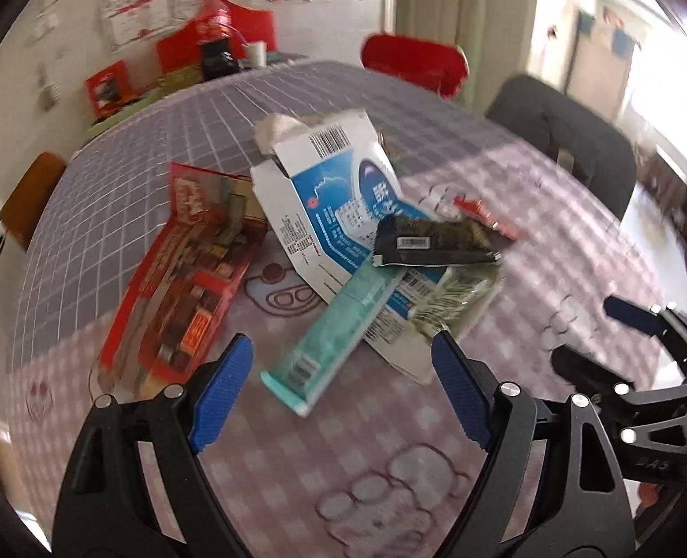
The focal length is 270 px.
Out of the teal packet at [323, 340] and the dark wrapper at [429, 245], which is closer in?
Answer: teal packet
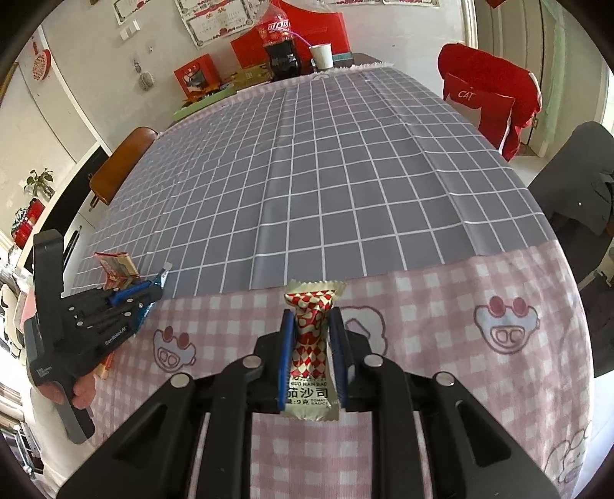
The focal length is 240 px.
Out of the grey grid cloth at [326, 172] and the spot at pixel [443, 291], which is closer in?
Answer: spot at pixel [443, 291]
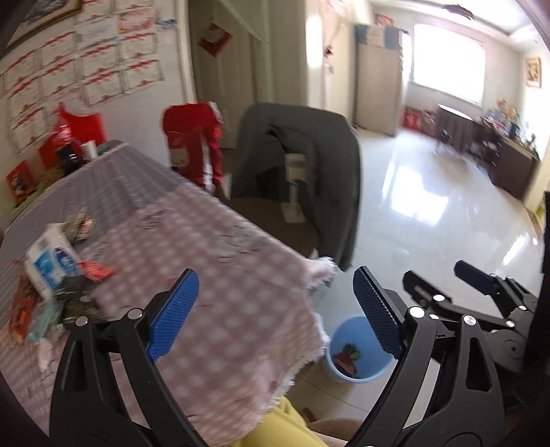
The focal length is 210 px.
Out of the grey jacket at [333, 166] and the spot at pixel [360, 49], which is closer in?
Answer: grey jacket at [333, 166]
